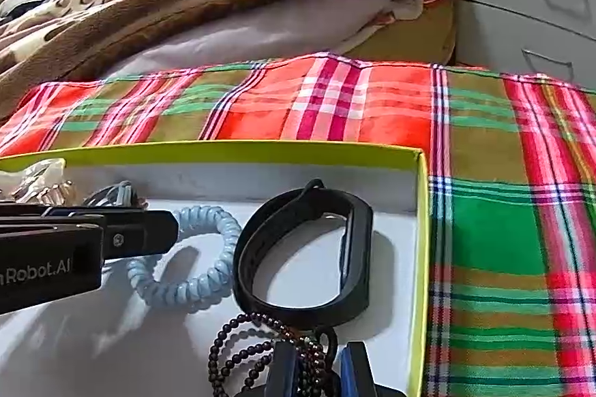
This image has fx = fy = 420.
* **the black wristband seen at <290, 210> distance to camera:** 17.6 centimetres
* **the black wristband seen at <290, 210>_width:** 5.2 centimetres
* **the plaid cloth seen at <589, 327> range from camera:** 13.8 centimetres
